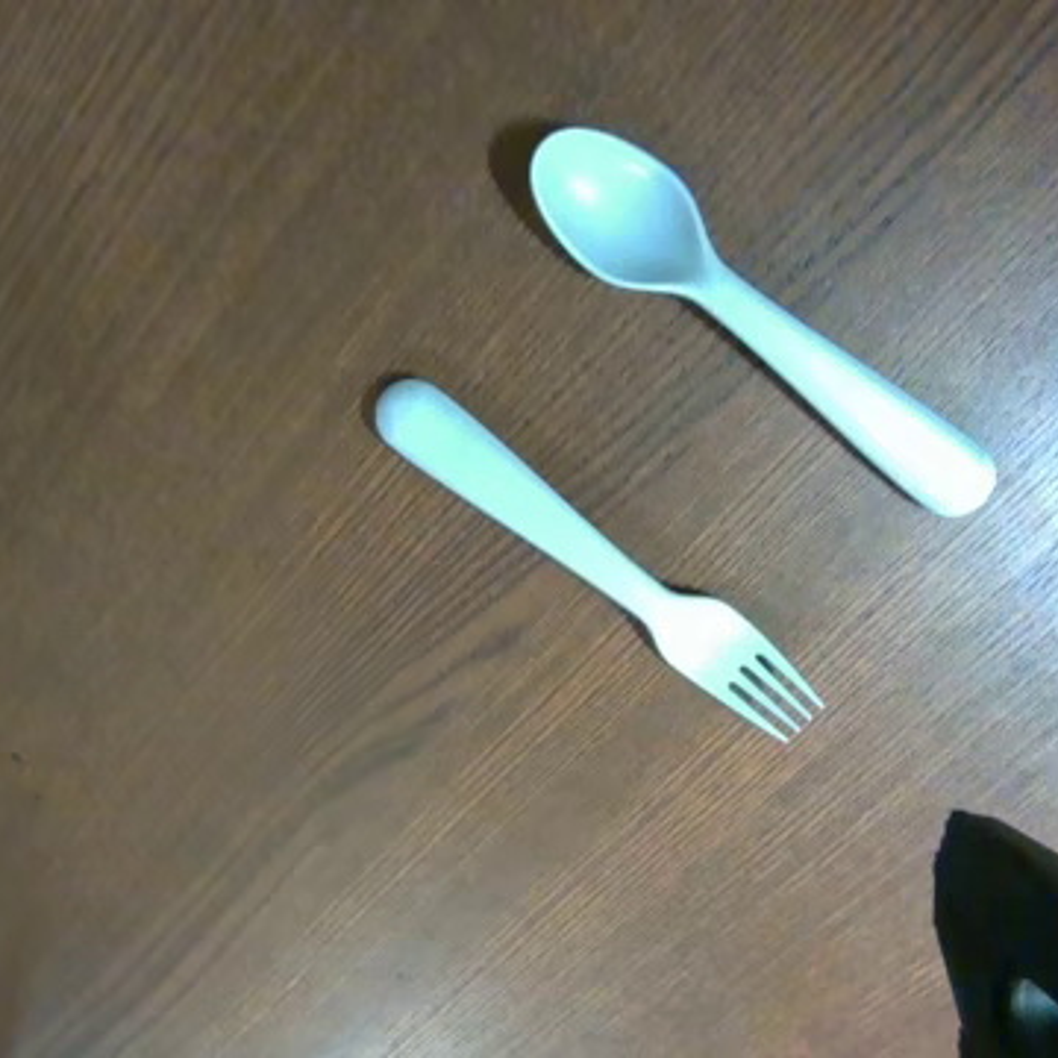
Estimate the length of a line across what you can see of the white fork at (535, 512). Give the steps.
Physical span ≈ 16.8 cm
Edges: (380, 395), (810, 718)
Span in pixels = sqrt((810 - 380)^2 + (718 - 395)^2) = 538 px
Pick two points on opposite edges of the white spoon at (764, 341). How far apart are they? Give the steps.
Physical span ≈ 15.9 cm
Edges: (542, 142), (960, 517)
Span in pixels = sqrt((960 - 542)^2 + (517 - 142)^2) = 562 px
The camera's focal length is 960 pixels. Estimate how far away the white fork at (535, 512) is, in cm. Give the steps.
Depth = focal length * physical span / span in pixels = 960 * 16.8 / 538 = 30.0 cm
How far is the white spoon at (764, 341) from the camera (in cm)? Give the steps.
Depth = focal length * physical span / span in pixels = 960 * 15.9 / 562 = 27.2 cm
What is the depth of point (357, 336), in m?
0.283
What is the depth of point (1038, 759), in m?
0.297
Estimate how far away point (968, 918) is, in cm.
8.9
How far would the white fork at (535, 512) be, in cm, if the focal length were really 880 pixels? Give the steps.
Depth = focal length * physical span / span in pixels = 880 * 16.8 / 538 = 27.5 cm
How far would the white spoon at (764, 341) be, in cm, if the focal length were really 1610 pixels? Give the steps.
Depth = focal length * physical span / span in pixels = 1610 * 15.9 / 562 = 45.5 cm
